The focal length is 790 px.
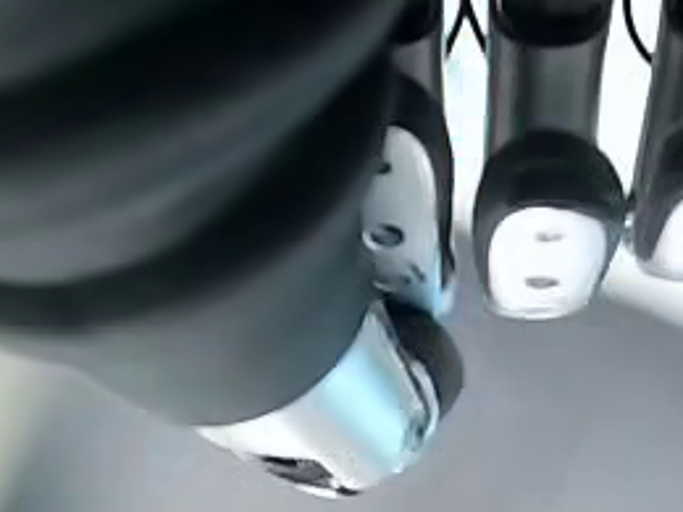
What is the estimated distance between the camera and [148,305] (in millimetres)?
67

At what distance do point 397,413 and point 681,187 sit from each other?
1.94 inches

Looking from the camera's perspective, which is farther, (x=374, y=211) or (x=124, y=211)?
(x=374, y=211)

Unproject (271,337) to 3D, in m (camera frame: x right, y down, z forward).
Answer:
(-0.006, 0.008, 0.076)

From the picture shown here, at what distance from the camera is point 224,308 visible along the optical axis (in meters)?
0.069

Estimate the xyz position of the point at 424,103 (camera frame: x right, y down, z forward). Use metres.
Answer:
(0.011, -0.019, 0.103)

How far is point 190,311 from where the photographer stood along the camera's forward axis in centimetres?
6.8

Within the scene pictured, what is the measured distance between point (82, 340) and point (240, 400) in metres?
0.020

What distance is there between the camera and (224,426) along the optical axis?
0.305ft

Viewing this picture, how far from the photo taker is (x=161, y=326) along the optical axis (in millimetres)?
69

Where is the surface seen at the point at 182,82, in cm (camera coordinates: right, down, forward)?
(-1.0, -1.1, 5.7)

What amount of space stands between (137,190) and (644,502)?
39.64 inches

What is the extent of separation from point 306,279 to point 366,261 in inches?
0.79

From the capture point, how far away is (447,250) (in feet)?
0.376

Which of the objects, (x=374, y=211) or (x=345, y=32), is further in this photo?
(x=374, y=211)

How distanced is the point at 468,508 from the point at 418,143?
98.9 centimetres

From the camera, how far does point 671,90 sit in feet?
0.332

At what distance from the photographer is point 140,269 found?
6.6 cm

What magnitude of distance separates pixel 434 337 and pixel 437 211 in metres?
0.026

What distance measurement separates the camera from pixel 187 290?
0.066 meters
